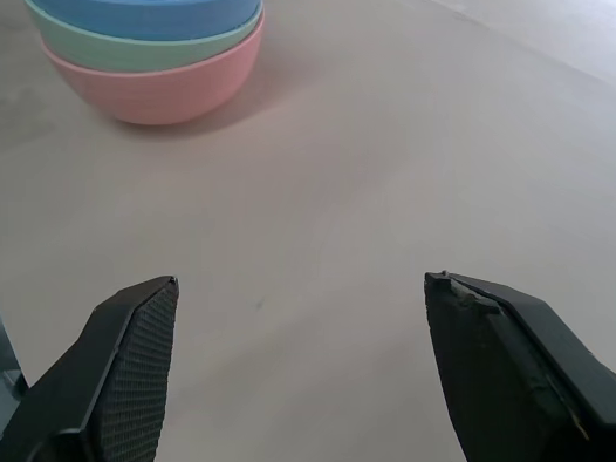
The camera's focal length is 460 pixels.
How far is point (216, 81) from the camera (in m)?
0.258
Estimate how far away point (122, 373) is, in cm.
6.6
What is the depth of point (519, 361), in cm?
6.5
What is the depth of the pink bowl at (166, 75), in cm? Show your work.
True size ≈ 10.6 cm
Edge pixels: (72, 87), (253, 65)
Size in pixels = √((253 − 72)² + (87 − 65)²) = 182 px
Distance from the camera = focal length × true size / size in pixels = 460 × 10.6 / 182 = 26.8 cm
